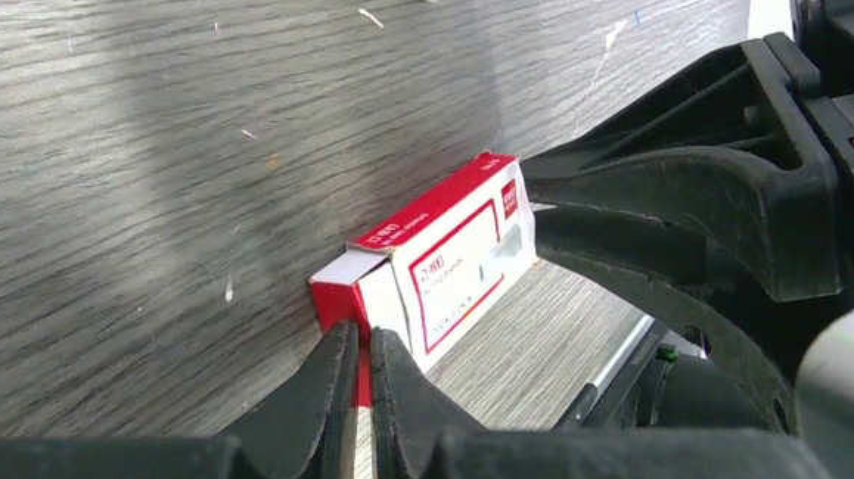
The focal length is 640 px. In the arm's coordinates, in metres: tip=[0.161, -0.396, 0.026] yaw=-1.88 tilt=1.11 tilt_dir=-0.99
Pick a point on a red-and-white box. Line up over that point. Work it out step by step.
Red-and-white box: pixel (421, 274)
Where the gripper would land: (325, 333)
Offset right in the image ≈ 0.016 m
Offset up in the image ≈ 0.015 m
Image right, in the arm's axes = (cos(yaw), sin(yaw)) = (cos(-1.88), sin(-1.88)) = (-0.304, -0.953)
Image up, in the arm's axes = (-sin(yaw), cos(yaw)) = (0.953, -0.304)
Move = offset right * image right + offset up * image up = 0.016 * (-0.304, -0.953) + 0.015 * (0.953, -0.304) = (0.009, -0.020) m
Target = tip + move = (0.161, -0.396) + (0.009, -0.020) = (0.170, -0.416) m
Distance to move = sqrt(0.009^2 + (-0.020)^2) = 0.022 m
Lined up already (within 0.02 m)? 0.022 >= 0.02, so no
